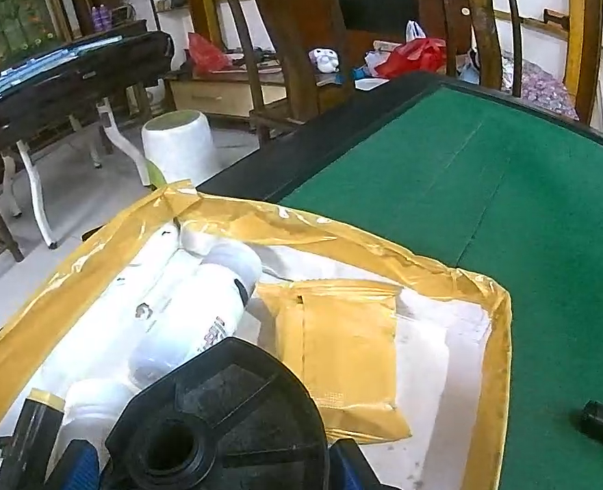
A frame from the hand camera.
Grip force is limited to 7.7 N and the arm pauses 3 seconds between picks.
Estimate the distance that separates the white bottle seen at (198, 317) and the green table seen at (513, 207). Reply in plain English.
From the white bottle seen at (198, 317) to the green table seen at (513, 207) it is 25.7 cm.
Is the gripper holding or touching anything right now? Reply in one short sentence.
The gripper doesn't appear to be holding anything, though its tips are out of view.
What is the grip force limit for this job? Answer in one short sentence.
The grip force limit is 7.7 N.
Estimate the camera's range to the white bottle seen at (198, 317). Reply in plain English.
The z-distance from the camera to the white bottle seen at (198, 317) is 15.8 cm.
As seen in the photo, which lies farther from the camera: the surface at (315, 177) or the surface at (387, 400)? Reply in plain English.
Of the surface at (315, 177) and the surface at (387, 400), the more remote from the camera is the surface at (315, 177).
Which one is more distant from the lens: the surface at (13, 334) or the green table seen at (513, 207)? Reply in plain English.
Of the surface at (13, 334) and the green table seen at (513, 207), the more remote from the camera is the green table seen at (513, 207).
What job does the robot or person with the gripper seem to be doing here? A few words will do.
Picking or sorting items in a box
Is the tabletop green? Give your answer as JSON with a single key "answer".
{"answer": "yes"}
